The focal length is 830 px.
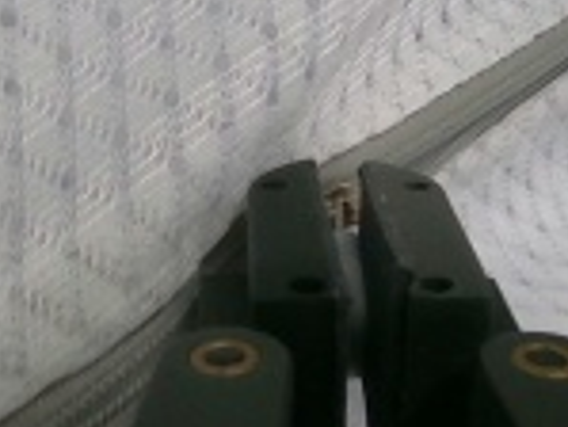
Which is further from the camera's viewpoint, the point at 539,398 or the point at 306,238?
the point at 306,238

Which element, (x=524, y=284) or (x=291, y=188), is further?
(x=524, y=284)

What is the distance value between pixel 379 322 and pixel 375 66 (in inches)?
2.25

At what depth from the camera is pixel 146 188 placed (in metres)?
0.108

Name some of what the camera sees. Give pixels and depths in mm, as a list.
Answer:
- grey zipper (539, 85): 156 mm

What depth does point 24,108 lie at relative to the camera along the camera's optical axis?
0.367ft

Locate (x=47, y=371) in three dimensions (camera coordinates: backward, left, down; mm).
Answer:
(-95, 28, 18)

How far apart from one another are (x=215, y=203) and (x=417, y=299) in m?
0.041

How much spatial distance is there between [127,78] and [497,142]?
0.217 ft

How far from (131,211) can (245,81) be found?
3.0cm

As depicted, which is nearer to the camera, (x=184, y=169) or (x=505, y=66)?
(x=184, y=169)

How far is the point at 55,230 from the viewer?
10.4cm

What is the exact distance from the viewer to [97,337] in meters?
0.099

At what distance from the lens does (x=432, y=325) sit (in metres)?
0.082

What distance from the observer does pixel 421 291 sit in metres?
0.082

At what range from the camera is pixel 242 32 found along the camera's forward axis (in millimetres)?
131

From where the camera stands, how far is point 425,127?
13.4 cm

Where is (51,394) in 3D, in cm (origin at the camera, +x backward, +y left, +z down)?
(-9.5, 2.7, 2.1)
